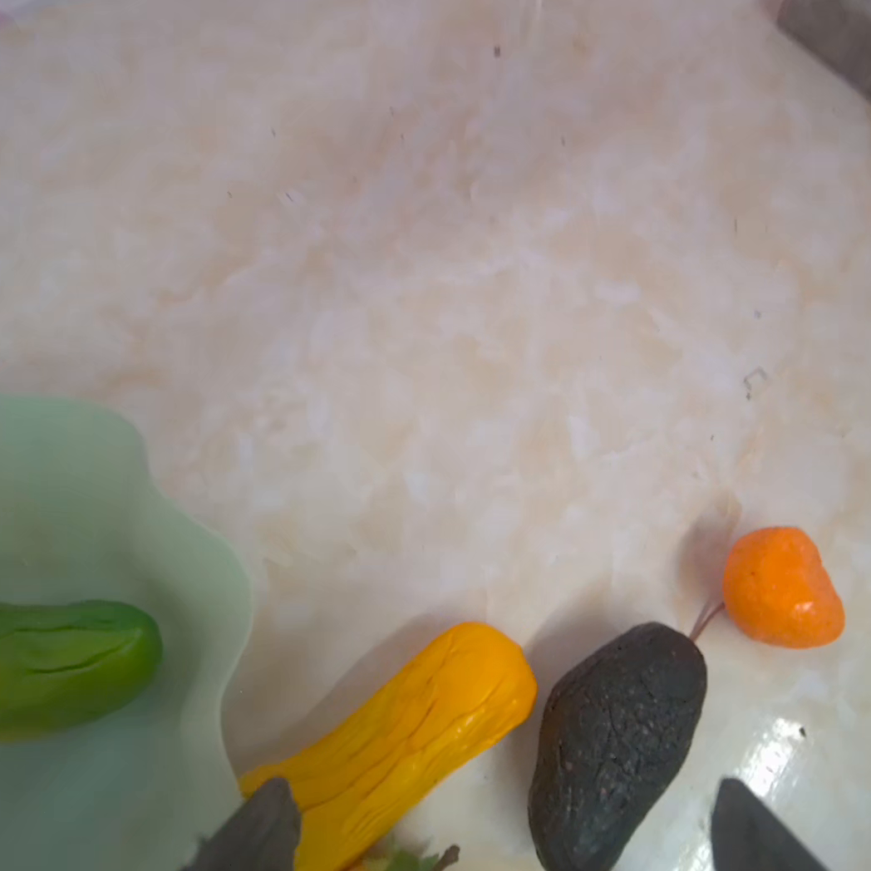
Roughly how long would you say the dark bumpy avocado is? 8.8 centimetres.
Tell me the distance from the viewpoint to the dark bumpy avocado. 19.7 centimetres.
